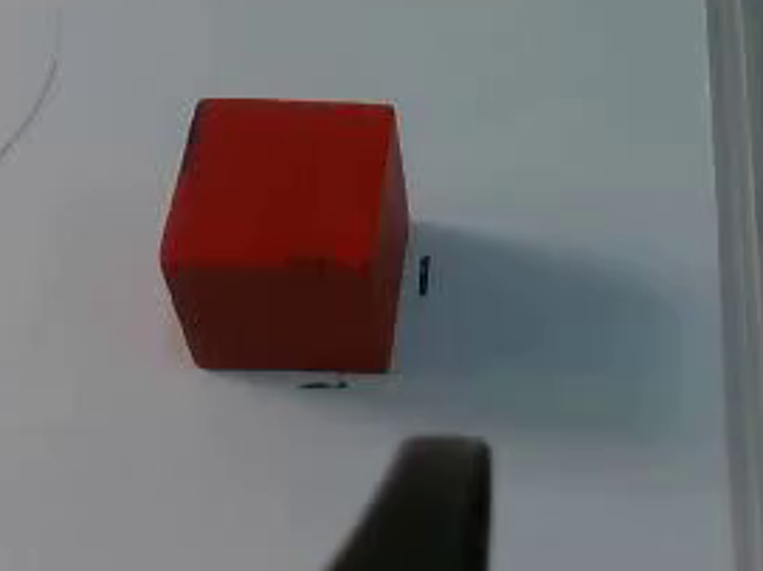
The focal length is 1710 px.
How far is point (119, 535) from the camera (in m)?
0.402
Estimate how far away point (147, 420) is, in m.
0.421
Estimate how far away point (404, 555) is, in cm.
9.6
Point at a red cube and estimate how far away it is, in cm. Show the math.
Position in the image: (288, 223)
Opposite edges: (279, 368), (289, 103)
Span in pixels = sqrt((289 - 279)**2 + (368 - 103)**2) = 265 px
Physical span ~ 6.5 cm
Distance from the camera = focal length * physical span / span in pixels = 1710 * 6.5 / 265 = 41.9 cm
